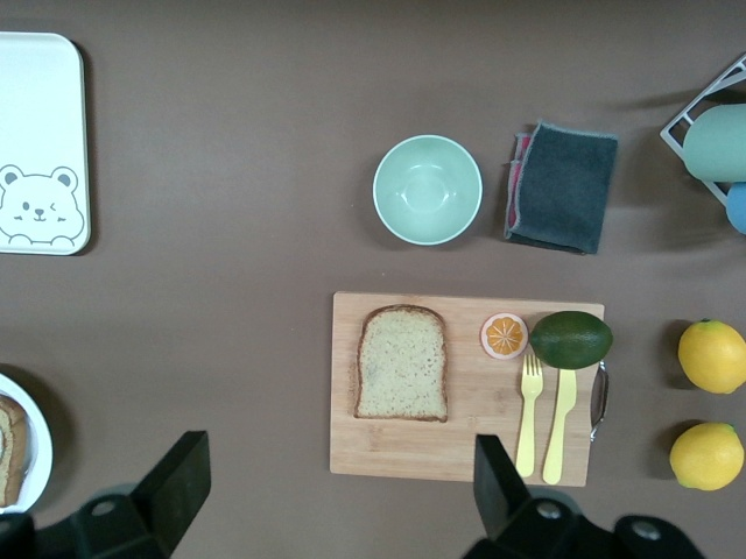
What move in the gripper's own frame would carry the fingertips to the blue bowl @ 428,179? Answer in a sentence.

For the jaws to reach the blue bowl @ 428,179, they need to travel 7.7 centimetres to the right, 13.6 centimetres up and 38.8 centimetres forward.

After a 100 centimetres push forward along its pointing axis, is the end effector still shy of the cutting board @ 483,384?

No

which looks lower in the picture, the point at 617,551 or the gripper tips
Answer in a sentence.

The point at 617,551 is lower in the picture.

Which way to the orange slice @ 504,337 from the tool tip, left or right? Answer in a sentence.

With the gripper as reference, the orange slice @ 504,337 sits to the right.

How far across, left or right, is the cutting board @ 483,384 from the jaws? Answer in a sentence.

To be in line with the cutting board @ 483,384, the fingertips should slide 14.8 centimetres to the right.

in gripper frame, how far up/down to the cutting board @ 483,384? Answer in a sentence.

In the end effector's frame, the vertical correction needed to align with the cutting board @ 483,384 is 11.5 centimetres down.

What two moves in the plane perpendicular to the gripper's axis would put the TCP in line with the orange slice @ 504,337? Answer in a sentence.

To line the gripper up with the orange slice @ 504,337 in its own frame, it should move 17.0 centimetres to the right and 5.3 centimetres down.

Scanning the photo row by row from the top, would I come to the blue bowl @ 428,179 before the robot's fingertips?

Yes.

